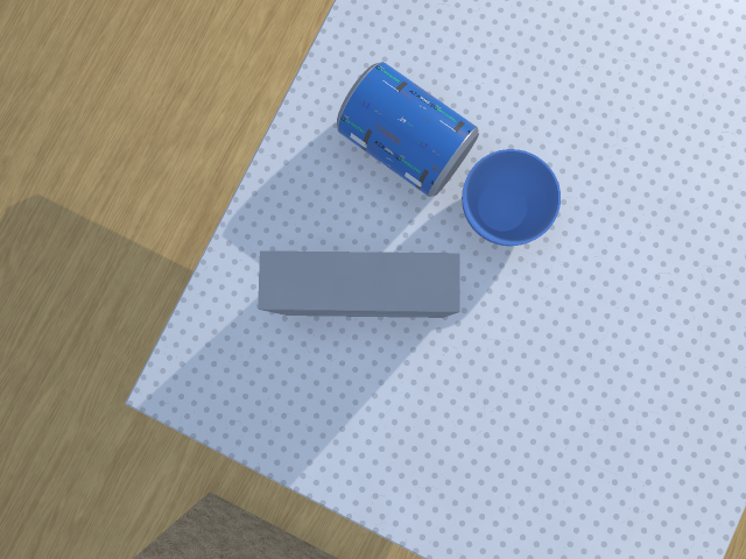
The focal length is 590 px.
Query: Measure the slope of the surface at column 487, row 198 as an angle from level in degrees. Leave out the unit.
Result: 1
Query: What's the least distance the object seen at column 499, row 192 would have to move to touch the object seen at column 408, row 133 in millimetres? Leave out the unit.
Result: 13
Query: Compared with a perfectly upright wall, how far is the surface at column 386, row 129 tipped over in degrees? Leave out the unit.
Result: 58
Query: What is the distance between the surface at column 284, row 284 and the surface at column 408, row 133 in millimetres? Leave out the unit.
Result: 171
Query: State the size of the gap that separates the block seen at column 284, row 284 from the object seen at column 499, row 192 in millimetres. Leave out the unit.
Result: 40
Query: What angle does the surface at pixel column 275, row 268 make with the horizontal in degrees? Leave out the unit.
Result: 0
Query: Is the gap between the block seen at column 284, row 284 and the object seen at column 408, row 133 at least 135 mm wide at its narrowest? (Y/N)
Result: N
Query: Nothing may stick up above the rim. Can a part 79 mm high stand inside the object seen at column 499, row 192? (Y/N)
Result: N
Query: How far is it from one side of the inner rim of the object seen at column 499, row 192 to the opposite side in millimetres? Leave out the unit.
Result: 82
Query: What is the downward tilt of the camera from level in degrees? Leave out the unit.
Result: 84
